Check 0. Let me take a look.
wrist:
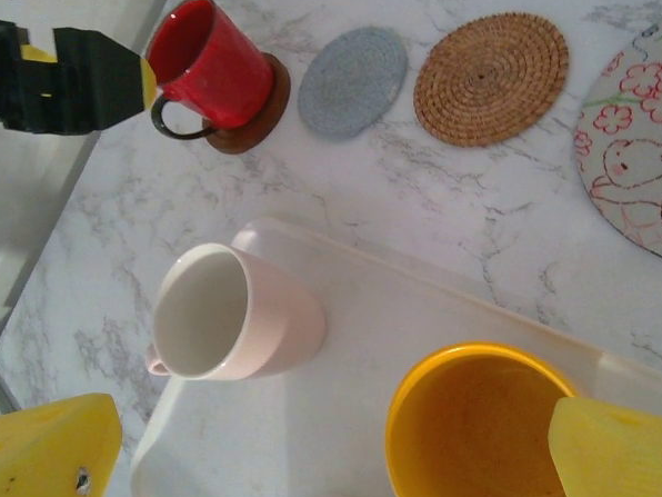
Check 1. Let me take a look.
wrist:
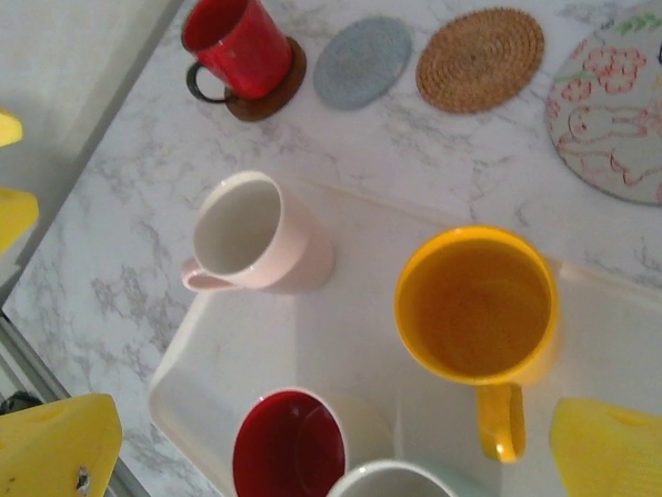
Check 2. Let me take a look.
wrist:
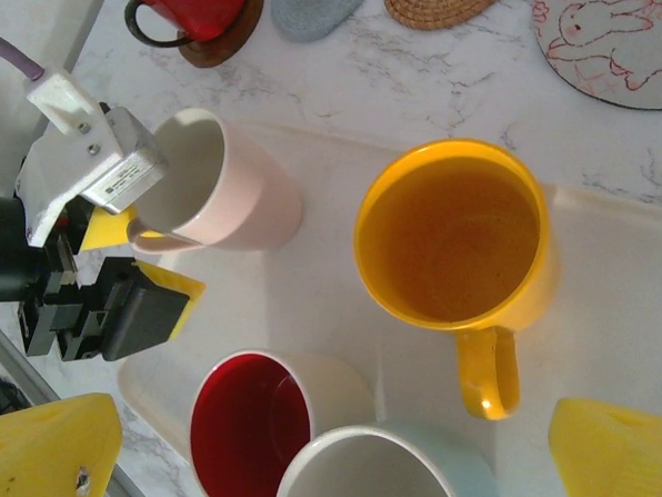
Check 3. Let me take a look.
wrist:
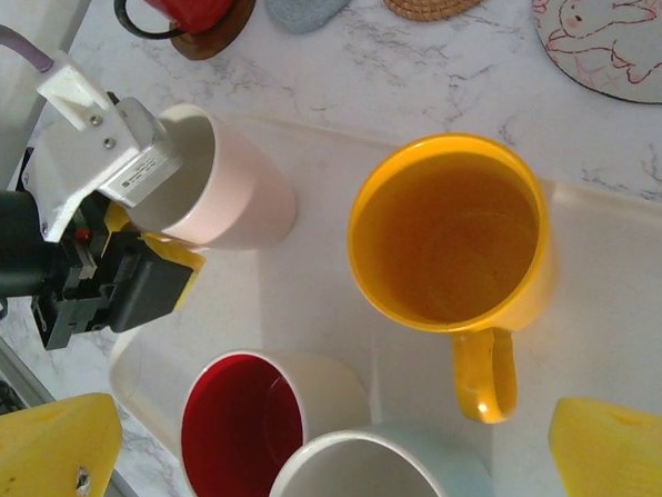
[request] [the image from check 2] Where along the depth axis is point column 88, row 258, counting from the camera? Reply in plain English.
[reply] The depth is 0.471 meters.
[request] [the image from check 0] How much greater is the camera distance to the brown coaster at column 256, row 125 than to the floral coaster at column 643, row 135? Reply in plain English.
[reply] The gap is 0.169 meters.
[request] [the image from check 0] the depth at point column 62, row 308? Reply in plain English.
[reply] I'd say 0.526 meters.
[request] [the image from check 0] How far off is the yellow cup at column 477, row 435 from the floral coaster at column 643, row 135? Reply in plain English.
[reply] I'd say 0.199 meters.
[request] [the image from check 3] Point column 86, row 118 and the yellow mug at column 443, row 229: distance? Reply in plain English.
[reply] Roughly 0.202 meters in a straight line.
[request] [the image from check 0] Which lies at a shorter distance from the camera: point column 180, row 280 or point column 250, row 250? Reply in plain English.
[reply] It looks like point column 180, row 280 is nearer.
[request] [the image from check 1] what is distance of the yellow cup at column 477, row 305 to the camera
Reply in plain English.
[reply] About 0.303 meters from the camera.
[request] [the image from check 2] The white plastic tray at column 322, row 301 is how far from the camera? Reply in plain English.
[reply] 0.313 meters or so.
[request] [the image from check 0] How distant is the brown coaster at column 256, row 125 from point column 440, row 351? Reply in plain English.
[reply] The distance is about 0.314 meters.
